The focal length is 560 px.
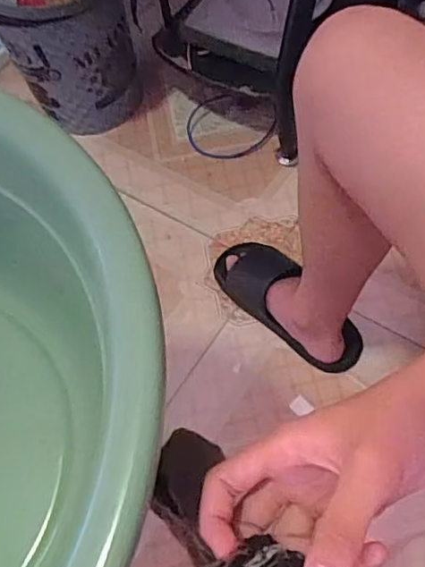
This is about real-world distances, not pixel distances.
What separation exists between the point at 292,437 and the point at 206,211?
832 millimetres

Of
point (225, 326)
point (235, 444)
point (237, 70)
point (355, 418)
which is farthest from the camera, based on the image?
point (237, 70)

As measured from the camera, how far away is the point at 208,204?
1086 mm

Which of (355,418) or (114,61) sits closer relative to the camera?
(355,418)

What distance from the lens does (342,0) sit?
1.18 metres

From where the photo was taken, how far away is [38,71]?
3.551ft

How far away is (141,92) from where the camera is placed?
4.010 ft

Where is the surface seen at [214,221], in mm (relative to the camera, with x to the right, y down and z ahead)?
(5, -117, 1061)

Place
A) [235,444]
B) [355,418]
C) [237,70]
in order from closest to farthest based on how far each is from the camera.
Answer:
[355,418] → [235,444] → [237,70]

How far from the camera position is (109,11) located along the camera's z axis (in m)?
1.02

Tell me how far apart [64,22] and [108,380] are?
84.8 centimetres

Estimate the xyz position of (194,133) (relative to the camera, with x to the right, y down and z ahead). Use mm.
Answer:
(-36, -314, 1180)

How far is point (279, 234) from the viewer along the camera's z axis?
101.5 centimetres

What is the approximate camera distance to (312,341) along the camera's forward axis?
0.83 meters

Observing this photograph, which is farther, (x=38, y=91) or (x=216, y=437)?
(x=38, y=91)

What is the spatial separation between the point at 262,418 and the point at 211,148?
1.891ft

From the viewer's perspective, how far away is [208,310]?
0.95 m

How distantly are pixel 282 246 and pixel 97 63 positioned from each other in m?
0.50

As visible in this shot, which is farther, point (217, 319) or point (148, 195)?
point (148, 195)

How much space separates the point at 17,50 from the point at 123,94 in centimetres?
21.9

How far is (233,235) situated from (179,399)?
1.078 ft

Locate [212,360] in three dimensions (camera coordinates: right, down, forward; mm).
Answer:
(1, 123, 891)

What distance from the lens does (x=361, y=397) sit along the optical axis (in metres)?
0.28
